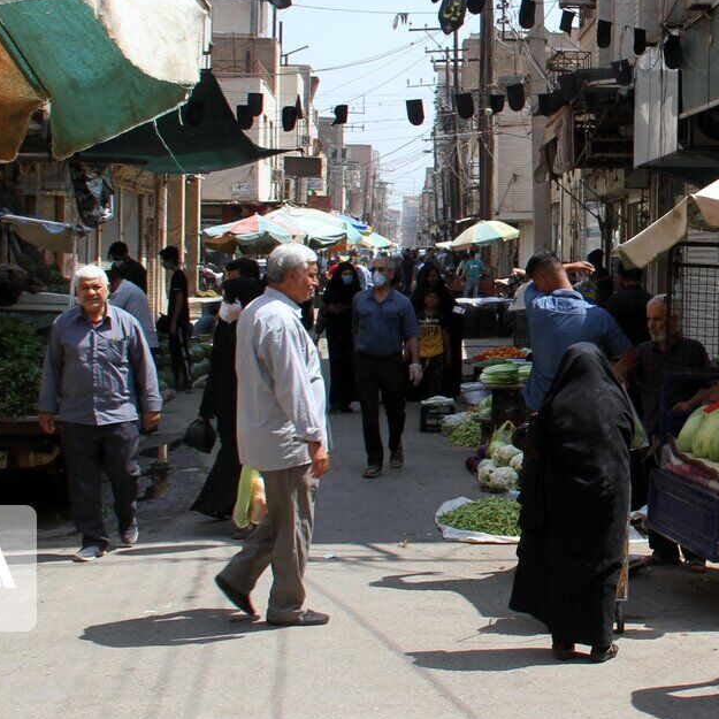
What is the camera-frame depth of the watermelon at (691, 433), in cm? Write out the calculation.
Edges: (697, 408), (681, 452)
Real span across the line of sight ≈ 27.5 cm
Span in the image = √((697 - 681)² + (452 - 408)²) = 47 px
Focal length ≈ 1270 px
Distance from the camera = focal length · real span / span in the image = 1270 · 27.5 / 47 = 743.1 cm
